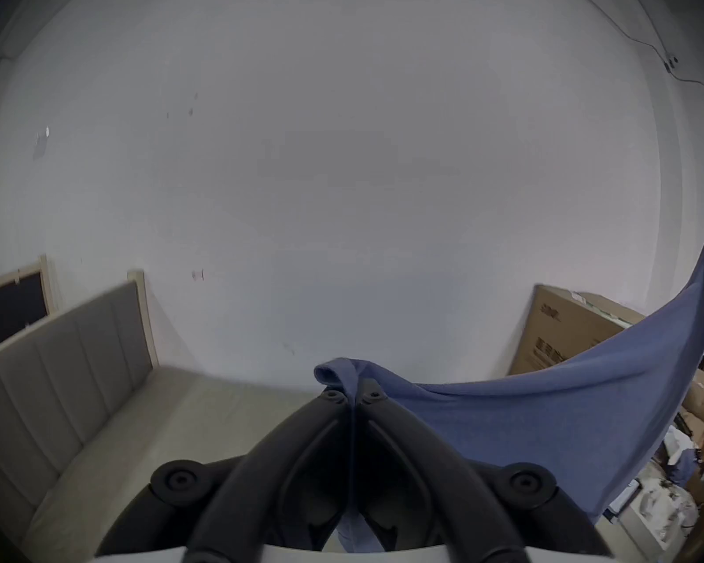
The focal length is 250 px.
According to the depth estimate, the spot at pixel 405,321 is 83.7 cm from the camera.
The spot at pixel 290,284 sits 78.4 cm from the camera.
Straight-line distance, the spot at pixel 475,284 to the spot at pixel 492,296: 9.5 cm.
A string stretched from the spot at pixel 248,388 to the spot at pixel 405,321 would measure 62.5 cm.
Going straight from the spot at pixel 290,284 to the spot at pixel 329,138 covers 46.9 cm.
